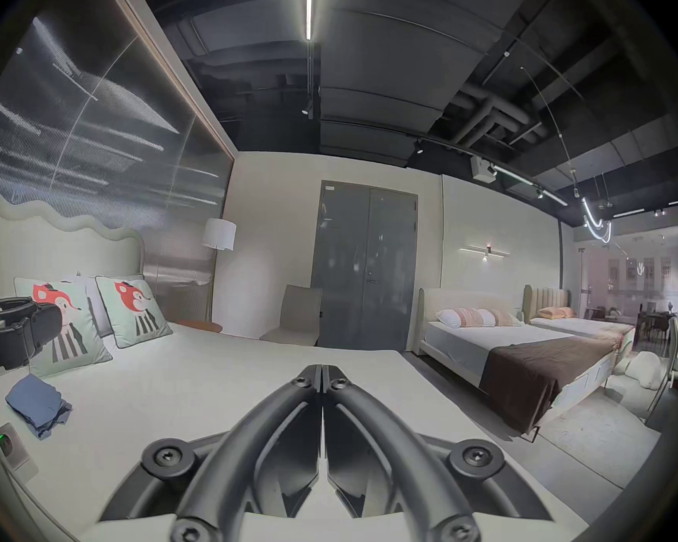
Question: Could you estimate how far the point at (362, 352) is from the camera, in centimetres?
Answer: 132.3 centimetres.

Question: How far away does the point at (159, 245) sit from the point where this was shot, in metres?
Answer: Looks like 1.547 metres.

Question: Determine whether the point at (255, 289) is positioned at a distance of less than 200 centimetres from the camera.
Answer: Nope.

